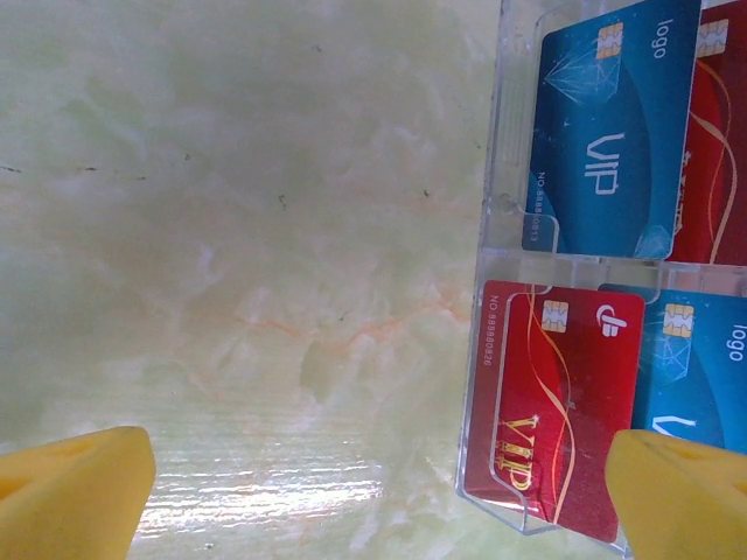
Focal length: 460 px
**Question:** If the robot turned its wrist camera as little as possible so that the blue card seen at column 615, row 70 just slipped out of view, would it turn left or right?
**Answer:** Left

**Question:** If the right half of the photo were blacked out, could you still see the red card seen at column 572, row 338?
**Answer:** No

**Question:** The red card seen at column 572, row 338 would linger in the frame longest under a pan in which direction, right or left?
**Answer:** Right

**Question:** Which of the blue card seen at column 615, row 70 or the red card seen at column 572, row 338 sits with a smaller gap to the image's lower border?
**Answer:** The red card

**Question:** Moving the blue card seen at column 615, row 70 the greatest distance sideways to touch a side border, which border, left or right, would it touch?
**Answer:** Left

